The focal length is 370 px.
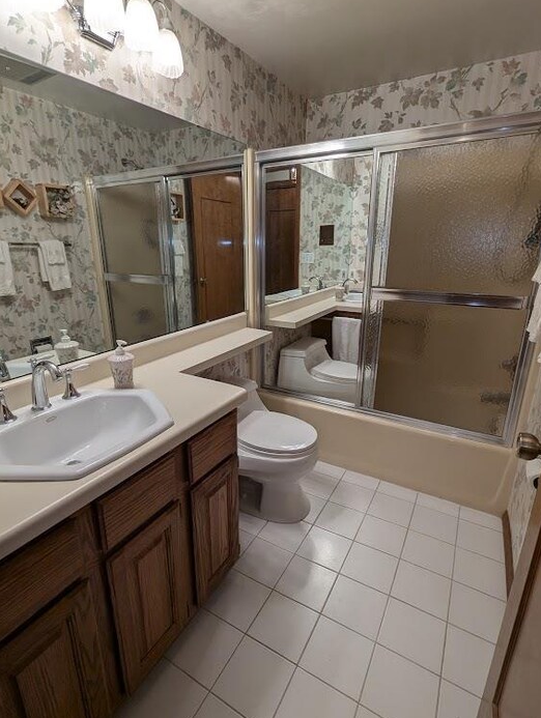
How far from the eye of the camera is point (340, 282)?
292 cm

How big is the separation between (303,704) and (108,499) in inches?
35.2

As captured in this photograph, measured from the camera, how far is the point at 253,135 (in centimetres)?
206

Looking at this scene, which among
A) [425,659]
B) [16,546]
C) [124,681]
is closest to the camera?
[16,546]

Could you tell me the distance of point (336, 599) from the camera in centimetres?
145

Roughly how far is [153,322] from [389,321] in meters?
1.22

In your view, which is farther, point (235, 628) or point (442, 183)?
point (442, 183)

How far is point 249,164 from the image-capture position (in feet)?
6.66

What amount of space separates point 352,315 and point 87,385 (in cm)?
178

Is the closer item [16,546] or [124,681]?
[16,546]

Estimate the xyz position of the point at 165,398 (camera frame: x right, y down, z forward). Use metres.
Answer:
(-0.36, 0.13, 1.24)

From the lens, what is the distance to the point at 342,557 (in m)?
1.63

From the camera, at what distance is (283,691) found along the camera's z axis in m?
1.15

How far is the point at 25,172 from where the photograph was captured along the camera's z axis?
1116mm

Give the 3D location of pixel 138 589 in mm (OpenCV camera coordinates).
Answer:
(-360, 624, 1002)

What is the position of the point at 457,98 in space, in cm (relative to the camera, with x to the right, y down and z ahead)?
(107, -150, 210)

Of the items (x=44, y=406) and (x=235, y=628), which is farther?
(x=235, y=628)

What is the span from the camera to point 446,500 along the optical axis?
6.51 feet

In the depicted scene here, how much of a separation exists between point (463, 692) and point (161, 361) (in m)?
1.57

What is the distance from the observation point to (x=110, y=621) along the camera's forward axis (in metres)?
0.95

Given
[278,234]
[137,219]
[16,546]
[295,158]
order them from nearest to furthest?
[16,546], [137,219], [295,158], [278,234]

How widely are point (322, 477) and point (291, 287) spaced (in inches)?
49.3

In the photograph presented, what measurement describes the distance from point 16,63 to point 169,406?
44.0 inches
